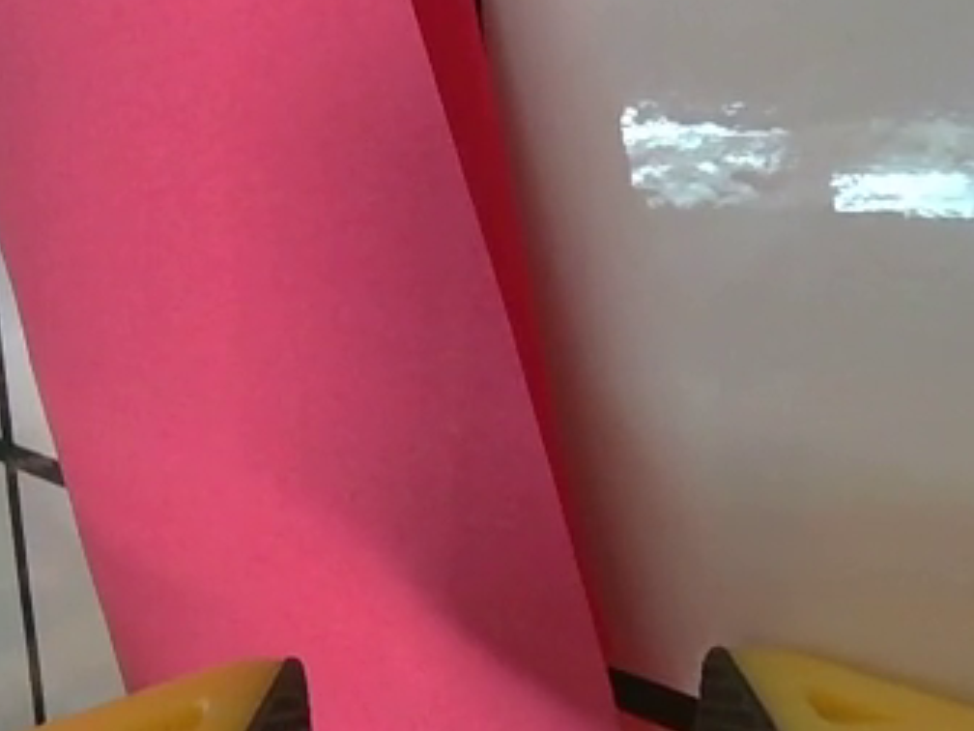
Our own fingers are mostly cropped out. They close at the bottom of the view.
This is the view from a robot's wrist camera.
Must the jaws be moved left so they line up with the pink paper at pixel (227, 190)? Yes.
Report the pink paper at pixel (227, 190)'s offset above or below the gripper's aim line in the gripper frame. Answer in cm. For the arm to point straight at the pink paper at pixel (227, 190), its up/down shift in the end effector's frame is 2.6cm up.
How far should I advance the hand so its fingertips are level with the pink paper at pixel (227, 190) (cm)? Along the tool axis, the pink paper at pixel (227, 190) sits beyond the tool tip by 5.0cm.
